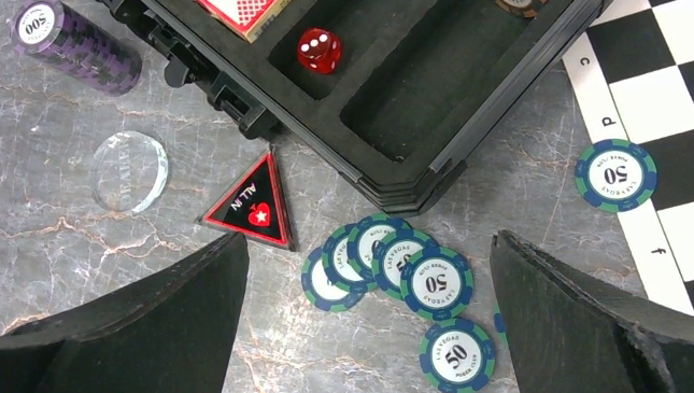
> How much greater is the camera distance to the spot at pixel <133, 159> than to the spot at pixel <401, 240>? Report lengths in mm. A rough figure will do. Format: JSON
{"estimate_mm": 63}
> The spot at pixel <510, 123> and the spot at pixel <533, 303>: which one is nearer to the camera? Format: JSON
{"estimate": "spot at pixel <533, 303>"}
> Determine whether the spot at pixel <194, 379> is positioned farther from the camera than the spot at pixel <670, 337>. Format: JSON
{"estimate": true}
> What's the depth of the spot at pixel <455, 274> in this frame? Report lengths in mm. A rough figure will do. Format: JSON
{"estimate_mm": 252}
